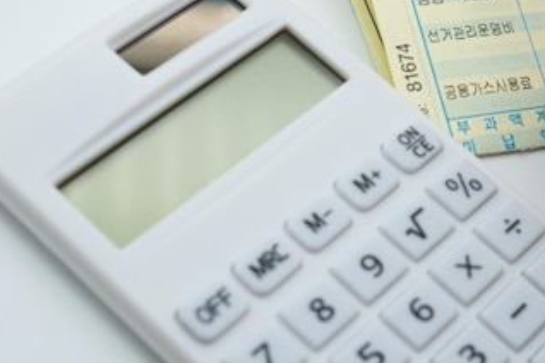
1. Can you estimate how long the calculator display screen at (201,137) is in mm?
53
